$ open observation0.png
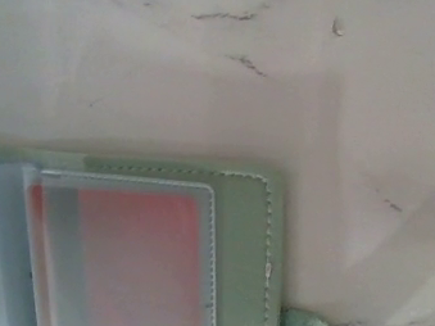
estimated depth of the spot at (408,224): 12.2 centimeters
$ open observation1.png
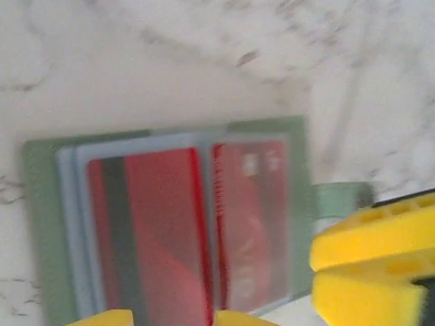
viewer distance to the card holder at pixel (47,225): 16.1 centimeters
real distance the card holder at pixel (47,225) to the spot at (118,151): 4.1 centimeters
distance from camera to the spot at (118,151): 17.3 centimeters
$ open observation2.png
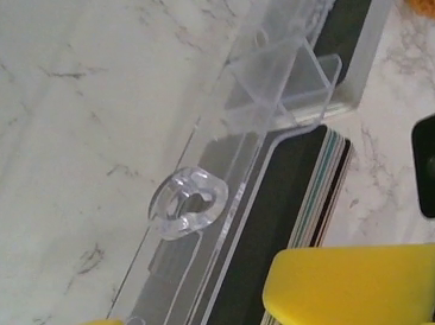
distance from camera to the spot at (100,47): 19.1 centimeters
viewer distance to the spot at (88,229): 18.6 centimeters
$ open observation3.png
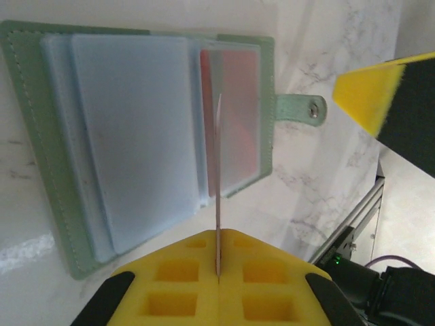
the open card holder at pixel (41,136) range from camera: 10.1 centimeters
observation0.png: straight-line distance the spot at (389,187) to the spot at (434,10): 4.2 centimeters
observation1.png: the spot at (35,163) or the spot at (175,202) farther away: The spot at (175,202)
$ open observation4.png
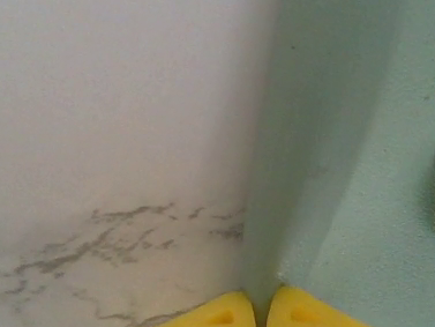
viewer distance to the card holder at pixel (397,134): 8.9 centimeters
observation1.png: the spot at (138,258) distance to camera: 17.5 centimeters
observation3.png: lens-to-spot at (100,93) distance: 10.5 centimeters
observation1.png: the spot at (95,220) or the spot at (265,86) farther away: The spot at (265,86)
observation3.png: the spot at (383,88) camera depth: 12.3 centimeters
